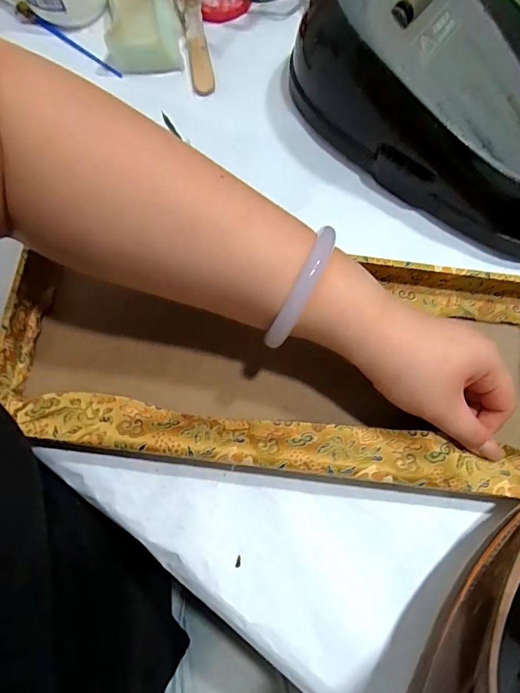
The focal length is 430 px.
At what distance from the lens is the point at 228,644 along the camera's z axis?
40.2 cm

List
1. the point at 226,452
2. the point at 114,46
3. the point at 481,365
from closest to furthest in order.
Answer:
the point at 481,365 < the point at 226,452 < the point at 114,46

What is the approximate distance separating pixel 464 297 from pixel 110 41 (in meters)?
0.389

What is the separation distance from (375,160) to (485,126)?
92mm

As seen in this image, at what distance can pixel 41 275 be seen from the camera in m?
0.374

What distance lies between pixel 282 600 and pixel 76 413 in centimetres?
19.9

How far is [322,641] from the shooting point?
278 mm

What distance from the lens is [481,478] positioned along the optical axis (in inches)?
11.15

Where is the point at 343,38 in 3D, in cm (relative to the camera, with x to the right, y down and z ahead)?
(7.0, -24.6, 37.9)

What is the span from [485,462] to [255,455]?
0.163m

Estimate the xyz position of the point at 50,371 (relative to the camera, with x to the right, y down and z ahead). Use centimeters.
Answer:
(-16.2, 2.3, 35.7)

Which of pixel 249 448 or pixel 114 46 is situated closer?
pixel 249 448

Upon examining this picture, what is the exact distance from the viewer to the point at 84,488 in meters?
0.329

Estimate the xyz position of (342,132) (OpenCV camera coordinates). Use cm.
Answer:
(7.3, -18.3, 39.7)

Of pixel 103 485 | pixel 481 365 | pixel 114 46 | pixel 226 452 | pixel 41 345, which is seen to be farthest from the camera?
pixel 114 46

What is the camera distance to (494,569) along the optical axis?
0.772 feet

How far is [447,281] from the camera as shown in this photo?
34.8cm

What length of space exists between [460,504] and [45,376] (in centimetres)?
33.5

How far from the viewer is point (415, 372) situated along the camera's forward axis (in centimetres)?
26.5

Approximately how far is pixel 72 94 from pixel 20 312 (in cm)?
17.6

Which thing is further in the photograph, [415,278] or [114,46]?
[114,46]

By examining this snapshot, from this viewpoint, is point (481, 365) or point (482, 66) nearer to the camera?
point (481, 365)

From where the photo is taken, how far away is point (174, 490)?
1.054 ft
